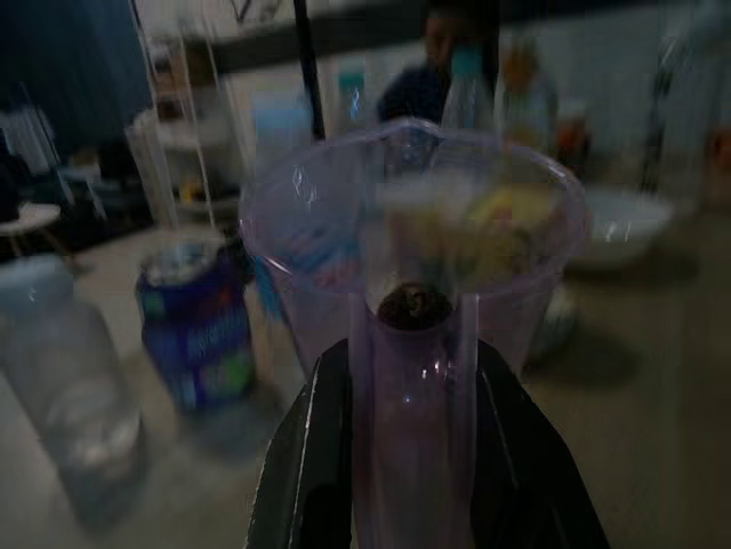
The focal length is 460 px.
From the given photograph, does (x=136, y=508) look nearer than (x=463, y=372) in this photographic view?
No

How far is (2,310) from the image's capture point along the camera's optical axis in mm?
280

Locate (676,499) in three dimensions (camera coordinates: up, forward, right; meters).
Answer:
(-0.117, 0.233, 0.157)

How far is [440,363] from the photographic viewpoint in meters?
0.089

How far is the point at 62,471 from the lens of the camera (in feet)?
0.976

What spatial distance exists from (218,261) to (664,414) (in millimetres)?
313

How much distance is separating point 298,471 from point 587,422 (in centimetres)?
27.8

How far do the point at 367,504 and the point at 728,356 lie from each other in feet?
1.203

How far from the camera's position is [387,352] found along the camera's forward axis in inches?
3.53

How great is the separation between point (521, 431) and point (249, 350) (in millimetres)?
315

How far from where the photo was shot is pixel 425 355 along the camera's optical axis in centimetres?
8.9

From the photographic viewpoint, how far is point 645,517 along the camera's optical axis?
0.738ft

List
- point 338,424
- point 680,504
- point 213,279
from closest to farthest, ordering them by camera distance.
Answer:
point 338,424, point 680,504, point 213,279

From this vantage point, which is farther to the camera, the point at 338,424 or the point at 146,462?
the point at 146,462

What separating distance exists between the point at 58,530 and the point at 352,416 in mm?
264

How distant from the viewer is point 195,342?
1.086 feet

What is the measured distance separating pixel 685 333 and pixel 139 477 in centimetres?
41.6

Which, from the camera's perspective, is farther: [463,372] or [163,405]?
[163,405]

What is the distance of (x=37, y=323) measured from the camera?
284mm

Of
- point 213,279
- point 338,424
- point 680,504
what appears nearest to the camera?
point 338,424

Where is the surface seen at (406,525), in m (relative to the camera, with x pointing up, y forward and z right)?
(-0.051, 0.092, 0.008)

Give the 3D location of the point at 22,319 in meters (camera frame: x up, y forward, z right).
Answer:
(-0.032, 0.282, -0.211)

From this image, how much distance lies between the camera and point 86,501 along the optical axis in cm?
27.2
